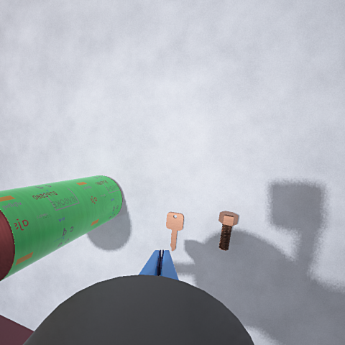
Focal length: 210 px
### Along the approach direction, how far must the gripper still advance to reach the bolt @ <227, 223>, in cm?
3.8 cm along the approach axis.

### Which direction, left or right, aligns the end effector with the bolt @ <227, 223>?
I'd say right.

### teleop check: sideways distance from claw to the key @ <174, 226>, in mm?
Should be 10 mm right.

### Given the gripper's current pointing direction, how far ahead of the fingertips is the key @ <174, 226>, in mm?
Something like 63 mm.

